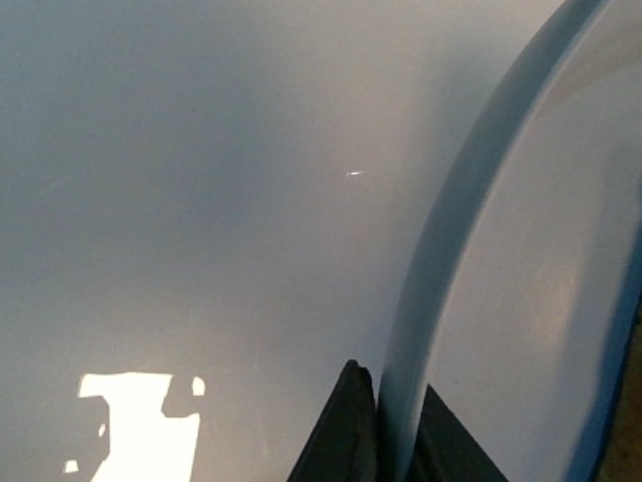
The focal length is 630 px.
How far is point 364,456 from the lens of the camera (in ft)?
0.253

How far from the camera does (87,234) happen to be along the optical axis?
0.317 m

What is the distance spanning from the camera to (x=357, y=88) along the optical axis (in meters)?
0.408

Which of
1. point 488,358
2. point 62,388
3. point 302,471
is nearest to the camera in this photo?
point 302,471

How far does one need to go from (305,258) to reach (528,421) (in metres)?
0.265

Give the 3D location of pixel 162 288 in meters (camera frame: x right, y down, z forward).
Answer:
(-0.085, 0.025, 0.336)

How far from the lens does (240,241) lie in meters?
0.361

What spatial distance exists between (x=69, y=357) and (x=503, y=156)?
0.280 metres

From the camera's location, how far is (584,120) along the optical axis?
4.86 inches

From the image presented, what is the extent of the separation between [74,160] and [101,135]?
0.019m

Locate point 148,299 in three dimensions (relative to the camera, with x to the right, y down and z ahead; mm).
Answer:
(-91, 31, 332)

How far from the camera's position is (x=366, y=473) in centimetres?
7.5

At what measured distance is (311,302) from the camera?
38.4 cm

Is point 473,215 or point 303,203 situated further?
point 303,203

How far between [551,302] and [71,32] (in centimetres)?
28.4

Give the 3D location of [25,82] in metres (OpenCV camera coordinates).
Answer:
(-0.143, -0.077, 0.304)

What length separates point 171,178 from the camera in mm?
342

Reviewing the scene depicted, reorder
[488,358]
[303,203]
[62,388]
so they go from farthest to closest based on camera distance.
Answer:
[303,203], [62,388], [488,358]

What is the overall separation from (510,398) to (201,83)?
0.920ft

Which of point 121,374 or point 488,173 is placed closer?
point 488,173

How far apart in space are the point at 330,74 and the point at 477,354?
311 mm

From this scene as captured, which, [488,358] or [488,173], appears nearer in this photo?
[488,173]

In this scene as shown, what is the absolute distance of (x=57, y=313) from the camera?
0.307m
